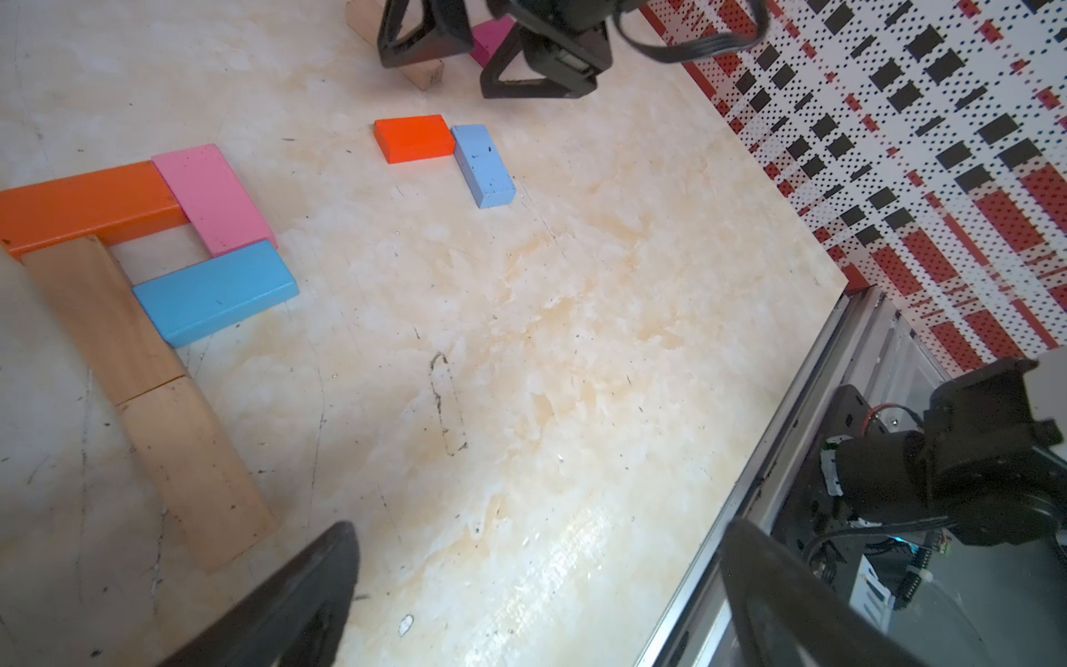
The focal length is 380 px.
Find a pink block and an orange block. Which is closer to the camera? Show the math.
Pink block: pixel (231, 225), depth ≈ 19.4 cm
Orange block: pixel (417, 137), depth ≈ 26.5 cm
Comparison: 19.4 < 26.5
Closer: pink block
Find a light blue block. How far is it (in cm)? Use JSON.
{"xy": [228, 288], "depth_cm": 18.4}
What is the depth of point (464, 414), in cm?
22.3
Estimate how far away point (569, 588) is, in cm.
21.2
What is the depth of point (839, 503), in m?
0.298
